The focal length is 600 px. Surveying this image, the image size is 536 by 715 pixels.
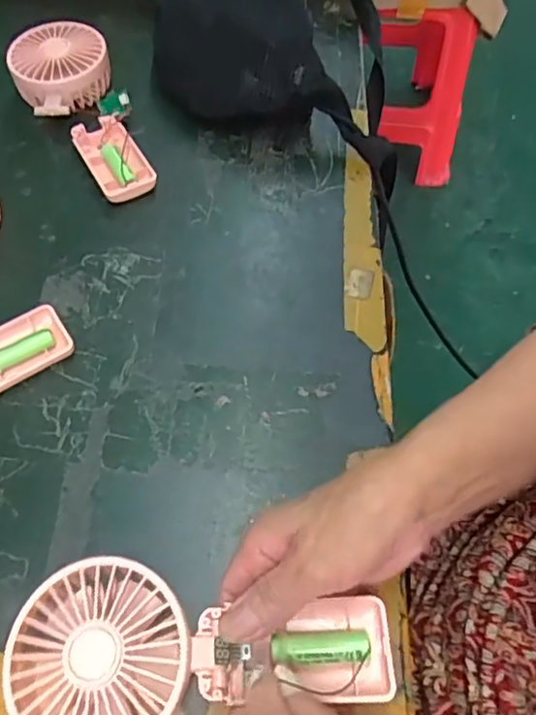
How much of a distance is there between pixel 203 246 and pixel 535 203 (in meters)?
1.410

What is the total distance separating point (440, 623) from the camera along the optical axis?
0.395 meters

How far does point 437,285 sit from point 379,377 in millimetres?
1051

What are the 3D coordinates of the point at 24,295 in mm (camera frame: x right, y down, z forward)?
(-183, -47, 437)

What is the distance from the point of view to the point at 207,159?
511mm

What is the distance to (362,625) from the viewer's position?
31.5cm

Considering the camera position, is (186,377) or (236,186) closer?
(186,377)

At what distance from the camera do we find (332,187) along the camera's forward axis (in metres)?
0.497

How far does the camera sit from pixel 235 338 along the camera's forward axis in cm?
42.1

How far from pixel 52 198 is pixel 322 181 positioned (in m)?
0.227

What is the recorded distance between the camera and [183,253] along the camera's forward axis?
45.6cm

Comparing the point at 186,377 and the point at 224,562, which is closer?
the point at 224,562

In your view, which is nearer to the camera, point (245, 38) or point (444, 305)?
point (245, 38)

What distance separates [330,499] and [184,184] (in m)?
0.313

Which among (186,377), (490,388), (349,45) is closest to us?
(490,388)

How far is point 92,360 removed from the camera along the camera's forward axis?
1.345 ft

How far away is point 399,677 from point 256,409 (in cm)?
16.8

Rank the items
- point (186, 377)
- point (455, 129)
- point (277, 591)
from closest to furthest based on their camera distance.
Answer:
point (277, 591) → point (186, 377) → point (455, 129)

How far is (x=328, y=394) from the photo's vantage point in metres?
0.401

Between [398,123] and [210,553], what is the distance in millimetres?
1307

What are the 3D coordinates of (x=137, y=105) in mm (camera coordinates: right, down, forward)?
(-122, -234, 537)

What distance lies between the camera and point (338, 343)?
16.43 inches

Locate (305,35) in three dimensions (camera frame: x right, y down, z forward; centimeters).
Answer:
(3.1, -26.9, 48.9)
